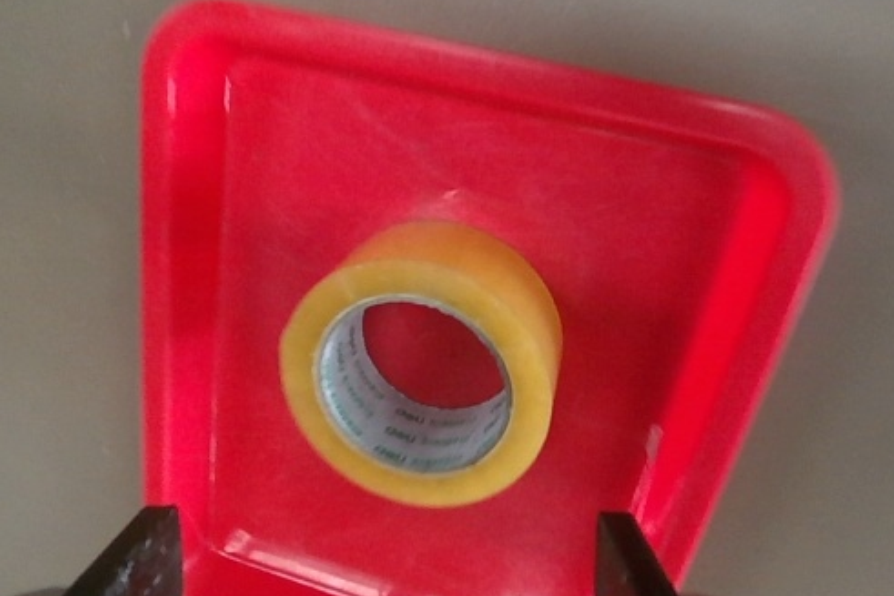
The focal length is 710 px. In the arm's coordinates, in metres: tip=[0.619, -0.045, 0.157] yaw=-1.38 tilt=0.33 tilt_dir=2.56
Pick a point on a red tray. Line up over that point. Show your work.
Red tray: at (669, 212)
Going straight down, the gripper lands at: (477, 330)
Gap right in the image ≈ 0.069 m
Gap up in the image ≈ 0.037 m
Image right, in the arm's axes = (cos(yaw), sin(yaw)) = (cos(-1.38), sin(-1.38)) = (0.190, -0.982)
Image up, in the arm's axes = (-sin(yaw), cos(yaw)) = (0.982, 0.190)
Move = gap right × image right + gap up × image up = 0.069 × (0.190, -0.982) + 0.037 × (0.982, 0.190) = (0.049, -0.061) m
Target = tip + move = (0.619, -0.045) + (0.049, -0.061) = (0.668, -0.106) m
Length of the move = √(0.049² + (-0.061)²) = 0.078 m
Already lined up (within 0.02 m)? 0.078 ≥ 0.02, so no
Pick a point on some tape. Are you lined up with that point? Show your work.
Tape: at (410, 451)
Going straight down, the gripper lands at: (477, 330)
Gap right in the image ≈ -0.032 m
Gap up in the image ≈ -0.069 m
Image right, in the arm's axes = (cos(yaw), sin(yaw)) = (cos(-1.38), sin(-1.38)) = (0.190, -0.982)
Image up, in the arm's axes = (-sin(yaw), cos(yaw)) = (0.982, 0.190)
Move = gap right × image right + gap up × image up = -0.032 × (0.190, -0.982) + (-0.069) × (0.982, 0.190) = (-0.074, 0.018) m
Target = tip + move = (0.619, -0.045) + (-0.074, 0.018) = (0.545, -0.027) m
Length of the move = √((-0.074)² + 0.018²) = 0.076 m
Lined up (within 0.02 m)? 0.076 ≥ 0.02, so no
